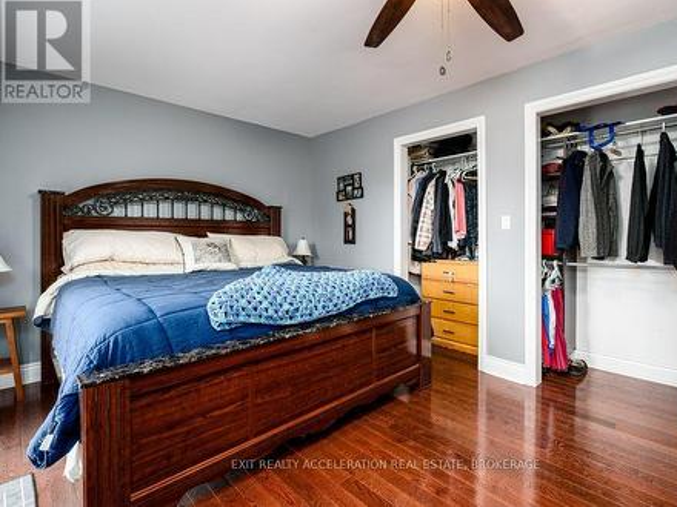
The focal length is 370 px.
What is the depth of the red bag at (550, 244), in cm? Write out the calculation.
Endpoints: (548, 227), (549, 257)
Physical size ~ 25.0 cm
Size in the image = sqrt((549 - 548)**2 + (257 - 227)**2) = 30 px
Depth = focal length * physical size / size in the image = 370 * 25.0 / 30 = 308.3 cm
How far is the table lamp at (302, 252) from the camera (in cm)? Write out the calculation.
Endpoints: (301, 236), (309, 264)
Physical size ~ 34.0 cm
Size in the image = sqrt((309 - 301)**2 + (264 - 236)**2) = 29 px
Depth = focal length * physical size / size in the image = 370 * 34.0 / 29 = 433.8 cm
